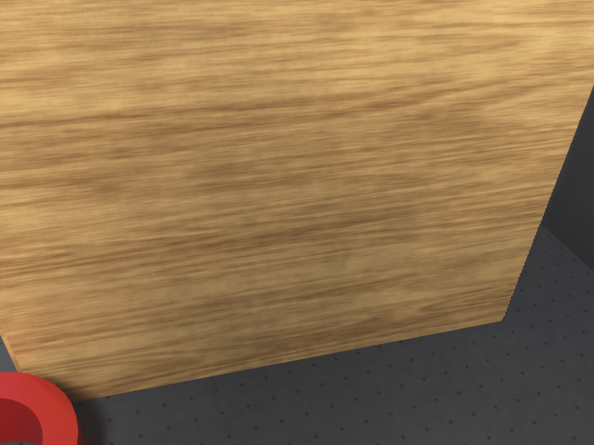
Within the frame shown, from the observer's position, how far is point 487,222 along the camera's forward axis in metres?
0.374

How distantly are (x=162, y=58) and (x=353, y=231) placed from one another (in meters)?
0.159

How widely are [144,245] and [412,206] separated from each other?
16.6 centimetres

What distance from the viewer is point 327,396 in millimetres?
391

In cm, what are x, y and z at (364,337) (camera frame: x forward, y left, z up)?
(41.9, -5.1, -8.8)

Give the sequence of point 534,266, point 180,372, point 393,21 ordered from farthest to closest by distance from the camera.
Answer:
1. point 534,266
2. point 180,372
3. point 393,21

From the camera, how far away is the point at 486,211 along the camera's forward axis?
0.367m

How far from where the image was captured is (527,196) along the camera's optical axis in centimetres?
36.9

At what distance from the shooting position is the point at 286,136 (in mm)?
293

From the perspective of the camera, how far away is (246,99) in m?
0.274

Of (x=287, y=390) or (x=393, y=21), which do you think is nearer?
(x=393, y=21)

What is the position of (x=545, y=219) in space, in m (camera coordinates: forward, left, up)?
(0.551, -0.250, 0.003)

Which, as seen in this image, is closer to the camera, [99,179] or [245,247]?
[99,179]

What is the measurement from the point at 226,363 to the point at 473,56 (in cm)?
26.2

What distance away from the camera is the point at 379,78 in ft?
0.938

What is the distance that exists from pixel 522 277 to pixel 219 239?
0.305 meters

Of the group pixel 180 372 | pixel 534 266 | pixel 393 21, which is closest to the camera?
pixel 393 21

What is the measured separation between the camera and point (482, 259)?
398mm

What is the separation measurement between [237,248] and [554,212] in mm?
354

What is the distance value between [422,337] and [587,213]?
20.2cm

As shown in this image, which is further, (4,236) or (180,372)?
(180,372)

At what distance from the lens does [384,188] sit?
333mm

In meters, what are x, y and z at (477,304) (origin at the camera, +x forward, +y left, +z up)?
(0.429, -0.141, -0.064)
